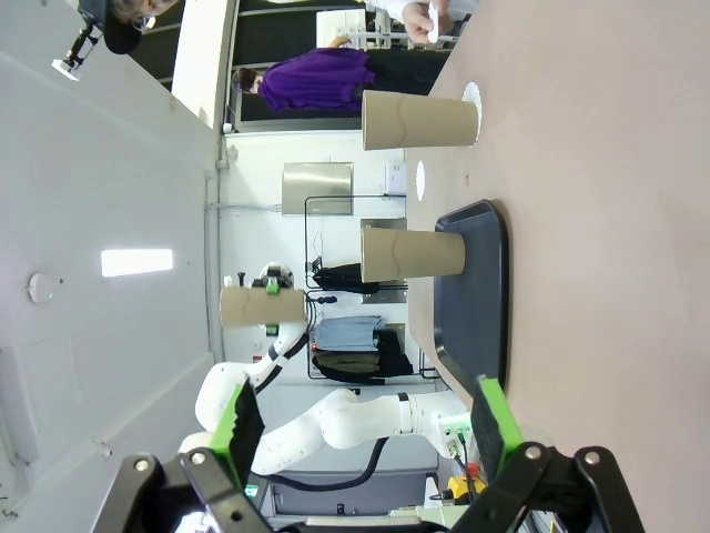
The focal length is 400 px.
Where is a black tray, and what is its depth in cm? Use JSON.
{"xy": [469, 299], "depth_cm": 57.4}
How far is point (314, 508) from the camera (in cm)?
449.7
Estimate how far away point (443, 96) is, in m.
0.69
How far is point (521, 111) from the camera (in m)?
0.38
